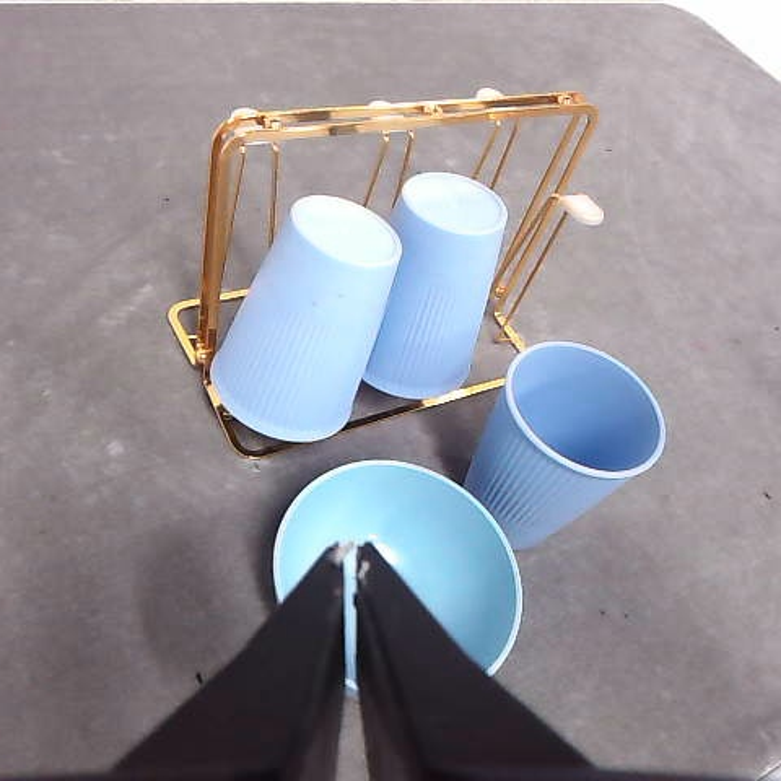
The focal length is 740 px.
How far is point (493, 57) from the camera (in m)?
0.817
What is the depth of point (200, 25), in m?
0.724
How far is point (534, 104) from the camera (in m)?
0.410
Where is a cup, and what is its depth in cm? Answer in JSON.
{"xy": [575, 427], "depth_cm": 42.4}
